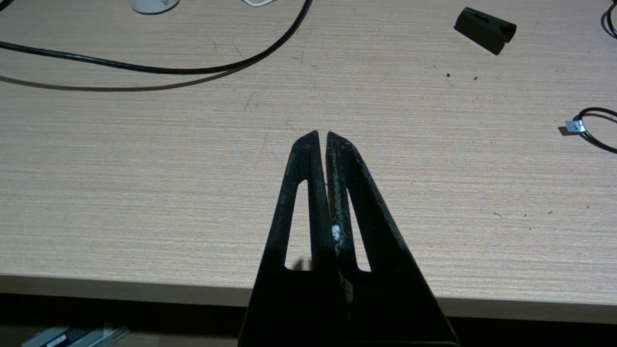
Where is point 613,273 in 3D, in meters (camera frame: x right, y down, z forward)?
(0.205, 0.067, 0.290)

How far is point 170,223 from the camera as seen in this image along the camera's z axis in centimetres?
30.2

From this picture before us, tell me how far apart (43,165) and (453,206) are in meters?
0.33

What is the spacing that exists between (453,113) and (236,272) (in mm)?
232

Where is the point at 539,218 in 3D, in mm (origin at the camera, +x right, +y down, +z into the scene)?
(169, 33, 312)

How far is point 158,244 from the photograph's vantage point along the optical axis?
0.29 m

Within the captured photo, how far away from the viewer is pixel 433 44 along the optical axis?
1.382 ft

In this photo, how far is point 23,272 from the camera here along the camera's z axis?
0.28 metres

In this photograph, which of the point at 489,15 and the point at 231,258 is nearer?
the point at 231,258

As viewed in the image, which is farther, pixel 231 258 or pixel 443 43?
pixel 443 43

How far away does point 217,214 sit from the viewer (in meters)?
0.31

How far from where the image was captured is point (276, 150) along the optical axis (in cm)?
34.3

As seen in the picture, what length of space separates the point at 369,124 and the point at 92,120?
24.4cm

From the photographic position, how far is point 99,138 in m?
0.35

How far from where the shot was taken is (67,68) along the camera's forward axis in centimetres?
39.3

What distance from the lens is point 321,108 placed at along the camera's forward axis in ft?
1.22

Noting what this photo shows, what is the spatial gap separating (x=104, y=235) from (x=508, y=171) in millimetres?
313

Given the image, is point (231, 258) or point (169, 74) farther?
point (169, 74)

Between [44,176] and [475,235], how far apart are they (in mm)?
335

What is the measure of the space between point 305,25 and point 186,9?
0.13m

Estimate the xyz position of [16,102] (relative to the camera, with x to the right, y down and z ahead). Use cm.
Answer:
(-27.1, -6.6, 36.8)
